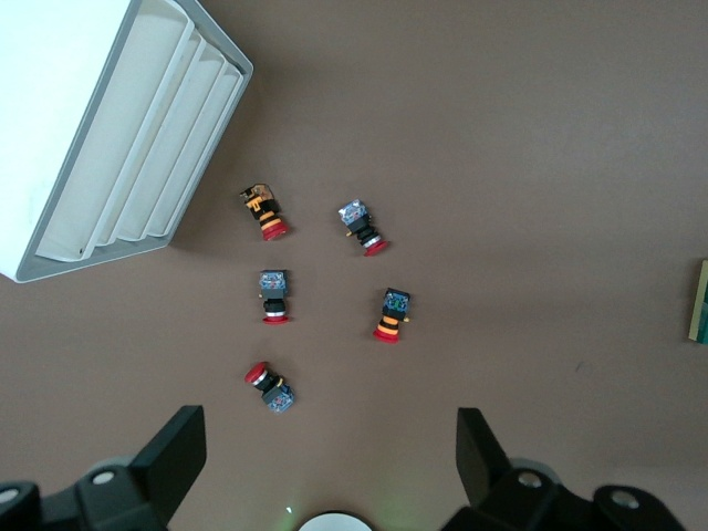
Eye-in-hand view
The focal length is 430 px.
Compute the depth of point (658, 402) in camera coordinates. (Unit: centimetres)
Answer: 66.6 cm
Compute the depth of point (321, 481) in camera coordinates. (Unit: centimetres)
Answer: 70.2 cm
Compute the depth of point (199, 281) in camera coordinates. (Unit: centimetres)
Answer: 64.7 cm
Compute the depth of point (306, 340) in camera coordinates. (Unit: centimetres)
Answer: 66.0 cm
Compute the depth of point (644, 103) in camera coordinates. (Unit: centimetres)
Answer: 59.1 cm
